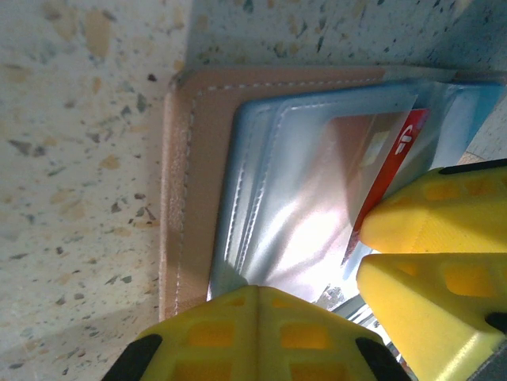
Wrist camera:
offset from gripper axis to the card holder seen at <179, 198> = 2 cm left, 4 cm up
the card holder seen at <179, 198> z distance from camera = 6 cm
